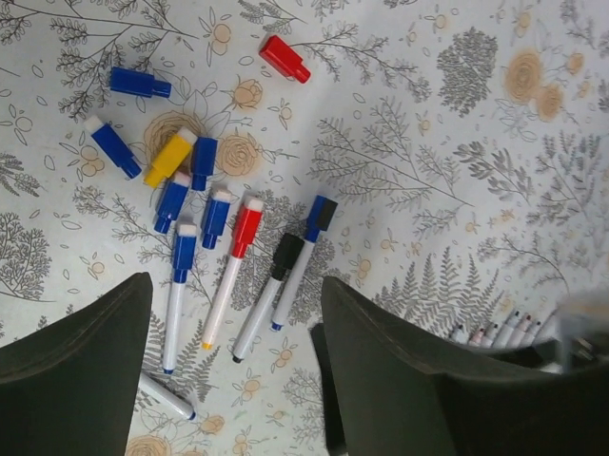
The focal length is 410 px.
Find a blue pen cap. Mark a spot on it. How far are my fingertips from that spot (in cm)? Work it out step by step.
Where the fingertips would meet: at (238, 284), depth ≈ 14.9 cm
Blue pen cap: at (205, 149), depth ≈ 24.9 cm
Forward = object depth − fingertip depth = 24.9 − 14.9 = 10.0 cm
Right of the fingertips ≈ -2.2 cm
Down from the fingertips ≈ -6.9 cm
Total distance = √(forward² + right² + down²) = √(10.0² + (-2.2)² + (-6.9)²) = 12.3 cm
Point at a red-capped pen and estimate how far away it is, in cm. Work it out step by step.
Pixel: (249, 216)
Opposite edges: (202, 345), (256, 198)
Size in the image = √((256 − 202)² + (345 − 198)²) = 157 px
Actual size ≈ 11.3 cm
Depth = focal length × actual size / size in the image = 410 × 11.3 / 157 = 29.5 cm
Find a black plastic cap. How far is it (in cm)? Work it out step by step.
Pixel: (291, 242)
Opposite edges: (274, 278), (295, 236)
Size in the image = √((295 − 274)² + (278 − 236)²) = 47 px
Actual size ≈ 3.4 cm
Depth = focal length × actual size / size in the image = 410 × 3.4 / 47 = 29.7 cm
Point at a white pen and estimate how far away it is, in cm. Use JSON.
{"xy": [187, 230], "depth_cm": 26.1}
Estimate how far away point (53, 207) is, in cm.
24.2
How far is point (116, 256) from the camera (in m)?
0.262
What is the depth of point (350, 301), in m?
0.113
